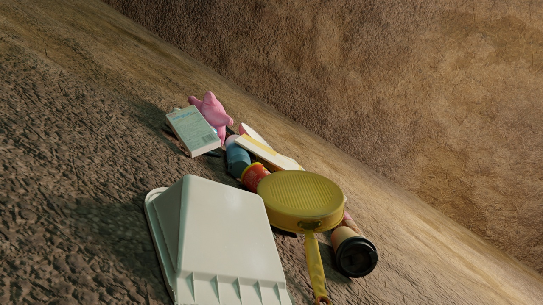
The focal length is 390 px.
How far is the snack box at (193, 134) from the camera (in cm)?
101.6
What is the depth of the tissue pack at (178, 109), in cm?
110.8
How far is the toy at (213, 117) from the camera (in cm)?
117.6
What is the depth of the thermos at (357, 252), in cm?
88.5
